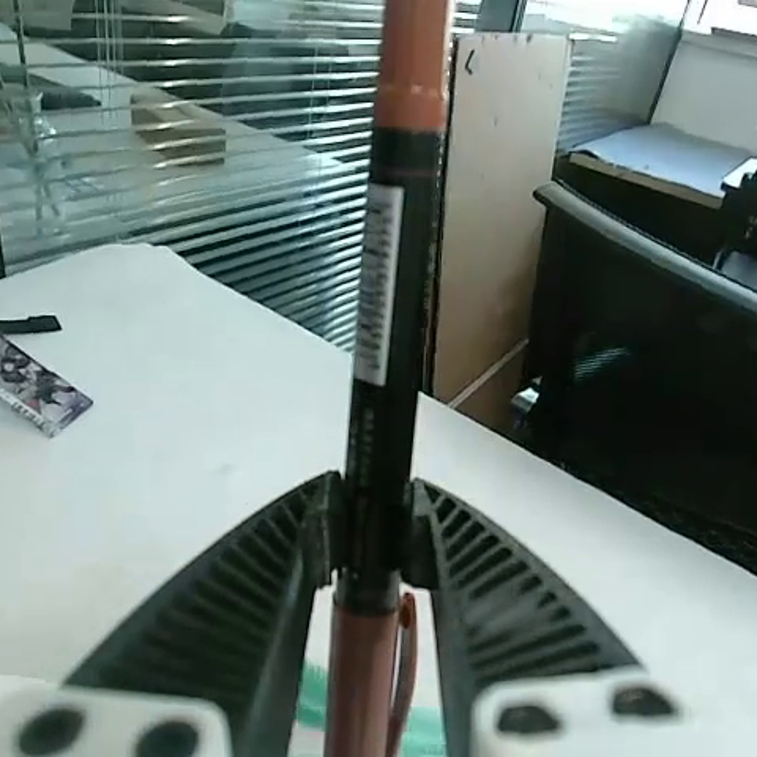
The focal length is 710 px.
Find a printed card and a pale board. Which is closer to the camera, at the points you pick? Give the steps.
Printed card: pixel (22, 384), depth ≈ 54.9 cm
Pale board: pixel (502, 207), depth ≈ 134.9 cm
Compare the depths: 54.9 < 134.9
Closer: printed card
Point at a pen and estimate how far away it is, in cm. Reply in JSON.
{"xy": [396, 237], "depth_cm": 11.8}
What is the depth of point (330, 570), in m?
0.120
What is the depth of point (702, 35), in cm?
182.3
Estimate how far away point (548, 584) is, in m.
0.103
